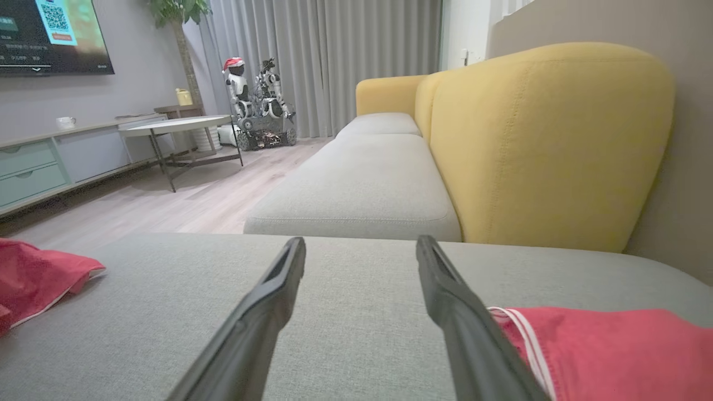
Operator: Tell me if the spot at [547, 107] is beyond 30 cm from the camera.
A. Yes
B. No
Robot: A
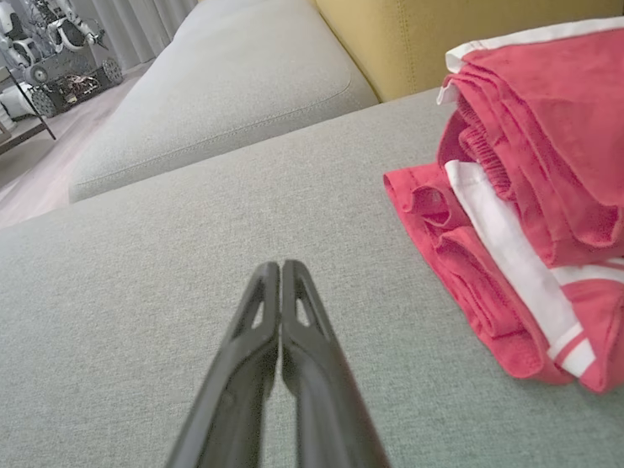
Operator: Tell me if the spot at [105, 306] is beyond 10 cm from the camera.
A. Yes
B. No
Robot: A
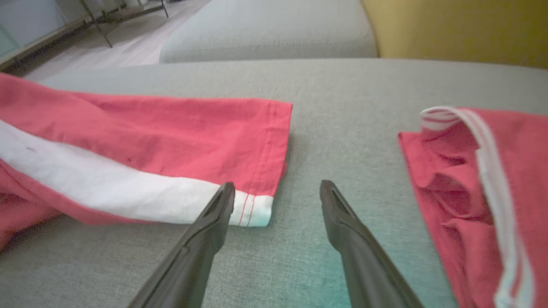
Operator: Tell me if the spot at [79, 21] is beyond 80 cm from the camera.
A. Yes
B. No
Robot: A
